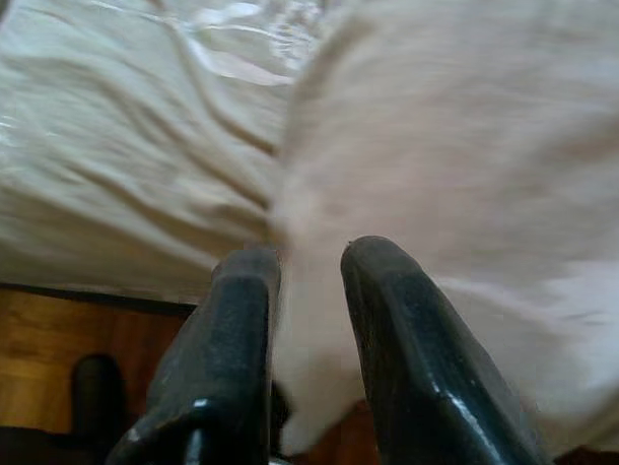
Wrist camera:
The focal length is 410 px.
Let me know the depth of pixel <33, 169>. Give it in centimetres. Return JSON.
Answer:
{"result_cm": 26.3}
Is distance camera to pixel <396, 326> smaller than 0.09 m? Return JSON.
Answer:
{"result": true}
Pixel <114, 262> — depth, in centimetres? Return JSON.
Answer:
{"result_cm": 29.7}
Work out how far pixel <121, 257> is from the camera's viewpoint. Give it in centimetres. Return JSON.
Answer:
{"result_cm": 29.1}
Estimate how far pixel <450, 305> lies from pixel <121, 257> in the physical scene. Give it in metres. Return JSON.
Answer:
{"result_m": 0.273}
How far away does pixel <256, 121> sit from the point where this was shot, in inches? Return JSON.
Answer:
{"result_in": 9.8}
